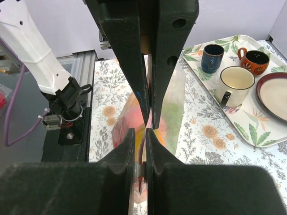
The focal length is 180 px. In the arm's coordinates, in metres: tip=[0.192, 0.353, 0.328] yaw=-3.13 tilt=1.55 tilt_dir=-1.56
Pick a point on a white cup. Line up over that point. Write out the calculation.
White cup: at (236, 83)
Spot straight below the gripper: (151, 204)
Error right in the image ≈ 0.246 m
Error up in the image ≈ 0.287 m
Image right, in the arm's axes = (cos(yaw), sin(yaw)) = (cos(-3.13), sin(-3.13)) = (-1.000, -0.012)
Image up, in the arm's axes = (-sin(yaw), cos(yaw)) = (0.012, -1.000)
Move = error right · image right + error up · image up = 0.246 · (-1.000, -0.012) + 0.287 · (0.012, -1.000) = (-0.243, -0.290) m
Goal = tip + move = (0.192, 0.353) + (-0.243, -0.290) = (-0.051, 0.063) m
Length of the move = √((-0.243)² + (-0.290)²) = 0.378 m
Lined up before moving (within 0.02 m)? 0.378 ≥ 0.02, so no
